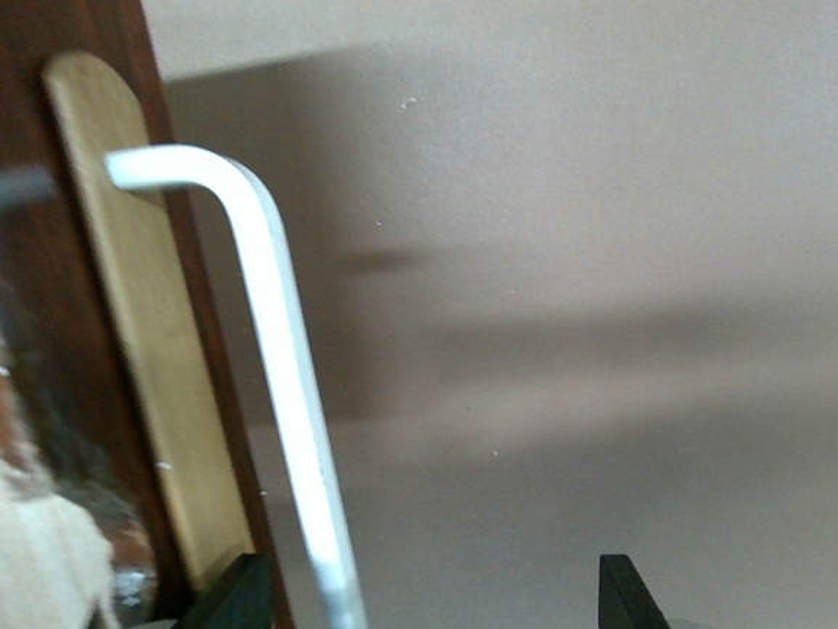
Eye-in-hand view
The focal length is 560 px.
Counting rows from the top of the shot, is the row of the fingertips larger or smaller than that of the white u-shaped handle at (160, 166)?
larger
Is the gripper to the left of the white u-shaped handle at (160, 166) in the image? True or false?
false
